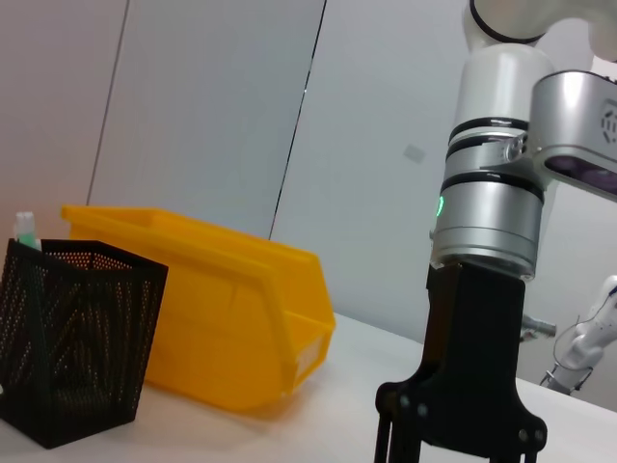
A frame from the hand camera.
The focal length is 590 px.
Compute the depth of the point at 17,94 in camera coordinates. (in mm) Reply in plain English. The range from the camera to the point at 17,94 is 501 millimetres.
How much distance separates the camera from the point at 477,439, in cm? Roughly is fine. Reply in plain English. From the lens, the point at 477,439 is about 29 centimetres away.
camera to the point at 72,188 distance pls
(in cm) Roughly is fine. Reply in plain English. From the lens, the point at 72,188 is about 58 centimetres away.
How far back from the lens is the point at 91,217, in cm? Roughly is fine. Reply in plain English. The point at 91,217 appears at a camera distance of 47 centimetres.
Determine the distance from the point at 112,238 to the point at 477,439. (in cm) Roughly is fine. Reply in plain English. Straight-line distance, the point at 112,238 to the point at 477,439: 31 centimetres.
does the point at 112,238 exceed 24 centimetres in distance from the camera yes
